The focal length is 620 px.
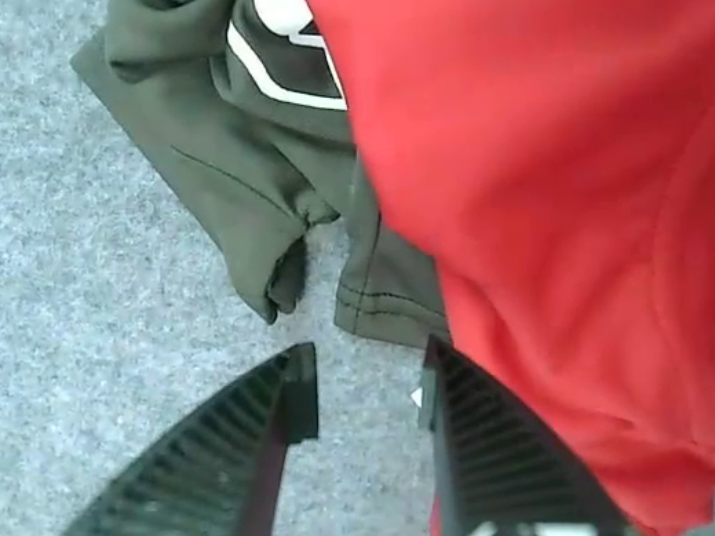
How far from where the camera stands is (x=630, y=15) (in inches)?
5.72

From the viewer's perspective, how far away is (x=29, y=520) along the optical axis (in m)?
0.257

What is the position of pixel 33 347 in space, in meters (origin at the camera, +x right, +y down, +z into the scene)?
(-0.122, 0.030, 0.235)

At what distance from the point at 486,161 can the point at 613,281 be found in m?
0.048

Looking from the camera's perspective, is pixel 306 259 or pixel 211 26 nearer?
pixel 211 26

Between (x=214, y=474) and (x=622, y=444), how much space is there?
13.8 cm

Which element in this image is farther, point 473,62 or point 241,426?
point 473,62

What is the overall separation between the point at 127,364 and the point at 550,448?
0.180m

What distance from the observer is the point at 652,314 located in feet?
0.537

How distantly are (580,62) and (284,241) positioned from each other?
0.099 meters

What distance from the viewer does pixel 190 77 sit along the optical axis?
188 millimetres

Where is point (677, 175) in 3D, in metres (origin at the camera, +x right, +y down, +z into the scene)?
(0.080, -0.023, 0.156)

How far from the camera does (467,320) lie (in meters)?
0.169

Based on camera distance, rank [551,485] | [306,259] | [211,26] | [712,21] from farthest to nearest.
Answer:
[306,259], [211,26], [712,21], [551,485]

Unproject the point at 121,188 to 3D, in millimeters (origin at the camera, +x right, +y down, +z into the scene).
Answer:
(-82, -28, 215)

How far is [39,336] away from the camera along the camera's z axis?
0.766 feet

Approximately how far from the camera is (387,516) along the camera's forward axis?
241 mm

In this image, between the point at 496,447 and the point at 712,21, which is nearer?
the point at 496,447

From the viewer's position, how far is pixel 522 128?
149mm

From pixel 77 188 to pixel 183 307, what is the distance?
0.055 meters

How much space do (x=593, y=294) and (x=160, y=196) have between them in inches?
5.62

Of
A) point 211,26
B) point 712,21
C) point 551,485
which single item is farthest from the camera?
point 211,26

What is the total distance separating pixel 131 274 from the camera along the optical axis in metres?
0.223
